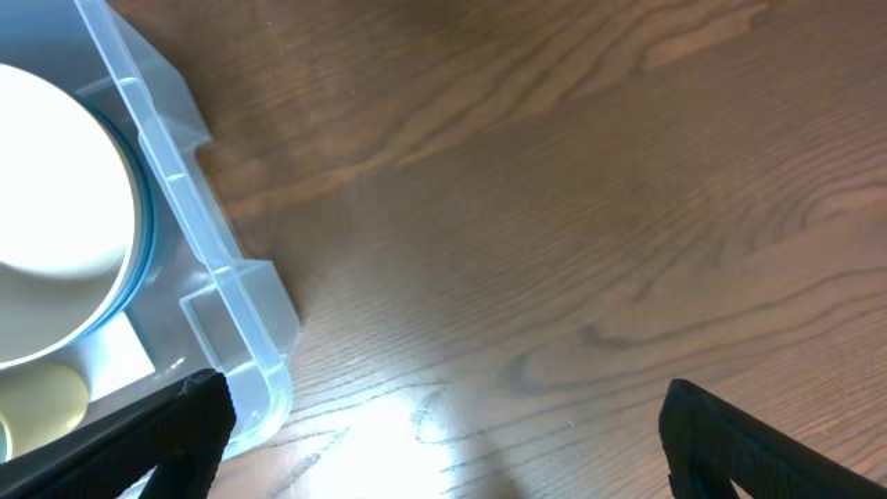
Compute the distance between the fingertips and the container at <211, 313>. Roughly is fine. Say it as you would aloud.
three hundred five millimetres

